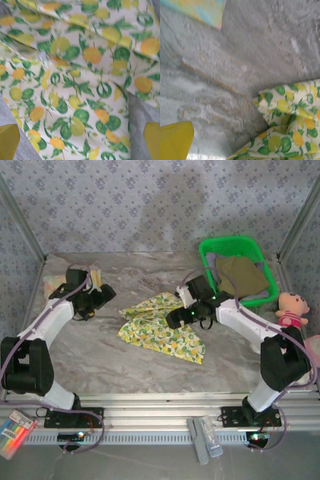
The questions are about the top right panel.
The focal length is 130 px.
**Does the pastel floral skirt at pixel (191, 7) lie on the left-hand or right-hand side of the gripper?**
left

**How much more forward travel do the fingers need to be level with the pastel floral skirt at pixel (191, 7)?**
99 mm

